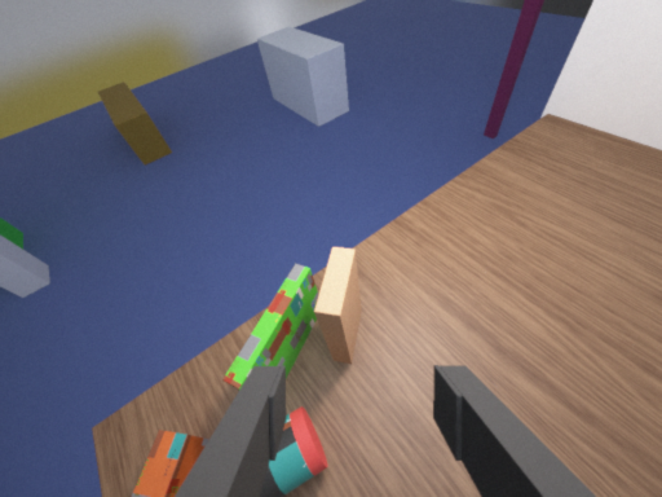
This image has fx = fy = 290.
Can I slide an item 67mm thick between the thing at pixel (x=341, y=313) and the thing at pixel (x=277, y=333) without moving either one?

Nope

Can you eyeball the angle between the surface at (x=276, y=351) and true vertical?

0 deg

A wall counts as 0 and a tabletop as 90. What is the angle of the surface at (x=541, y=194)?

90 deg

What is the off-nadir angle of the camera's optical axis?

39 deg

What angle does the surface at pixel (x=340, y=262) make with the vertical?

90 deg

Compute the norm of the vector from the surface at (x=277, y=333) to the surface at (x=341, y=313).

97mm

